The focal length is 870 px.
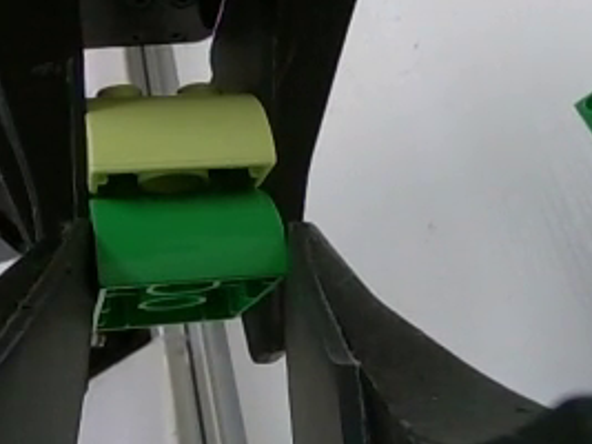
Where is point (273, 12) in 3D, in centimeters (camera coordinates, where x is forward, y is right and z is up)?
(15.4, -0.4, 3.8)

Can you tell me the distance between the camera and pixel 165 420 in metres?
0.522

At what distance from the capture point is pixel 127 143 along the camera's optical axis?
0.145 m

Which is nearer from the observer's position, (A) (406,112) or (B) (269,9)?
(B) (269,9)

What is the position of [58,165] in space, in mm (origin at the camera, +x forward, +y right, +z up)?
(151, -42, 10)

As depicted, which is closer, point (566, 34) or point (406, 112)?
point (566, 34)

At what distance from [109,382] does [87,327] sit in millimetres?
446

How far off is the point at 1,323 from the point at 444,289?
35.6 centimetres

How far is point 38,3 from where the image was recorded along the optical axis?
0.140m

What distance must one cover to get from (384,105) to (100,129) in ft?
1.187

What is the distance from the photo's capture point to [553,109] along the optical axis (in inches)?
16.79

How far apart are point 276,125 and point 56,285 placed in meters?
0.062

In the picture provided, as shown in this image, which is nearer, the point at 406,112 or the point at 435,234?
the point at 435,234

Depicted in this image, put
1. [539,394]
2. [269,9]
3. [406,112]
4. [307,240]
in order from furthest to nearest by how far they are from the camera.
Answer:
[406,112]
[539,394]
[269,9]
[307,240]

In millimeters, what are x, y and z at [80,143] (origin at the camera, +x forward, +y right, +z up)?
(151, -38, 14)

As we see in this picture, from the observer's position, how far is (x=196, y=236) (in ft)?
0.465

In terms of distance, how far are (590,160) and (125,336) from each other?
306 millimetres

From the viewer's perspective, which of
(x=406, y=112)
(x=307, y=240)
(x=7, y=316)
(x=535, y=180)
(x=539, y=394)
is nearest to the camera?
(x=7, y=316)

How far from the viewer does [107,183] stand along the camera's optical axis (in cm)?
14.9

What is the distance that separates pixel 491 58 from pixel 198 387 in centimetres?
24.9

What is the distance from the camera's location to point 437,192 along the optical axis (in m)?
0.454

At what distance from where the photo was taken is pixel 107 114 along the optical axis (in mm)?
147

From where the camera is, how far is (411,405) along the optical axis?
76 mm
